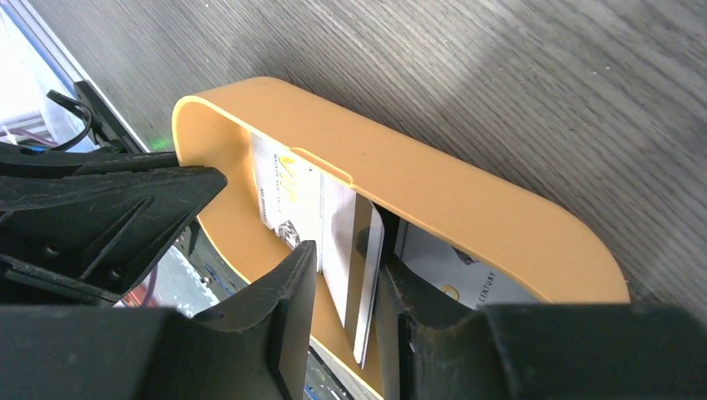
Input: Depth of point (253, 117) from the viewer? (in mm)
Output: 128 millimetres
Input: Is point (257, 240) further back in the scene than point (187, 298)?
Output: No
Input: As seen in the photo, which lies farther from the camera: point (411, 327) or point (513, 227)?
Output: Point (513, 227)
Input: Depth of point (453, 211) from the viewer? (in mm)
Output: 97 millimetres
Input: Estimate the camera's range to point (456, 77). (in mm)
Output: 113 millimetres
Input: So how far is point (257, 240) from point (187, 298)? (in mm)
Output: 343 millimetres
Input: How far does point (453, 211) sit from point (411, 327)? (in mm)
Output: 43 millimetres
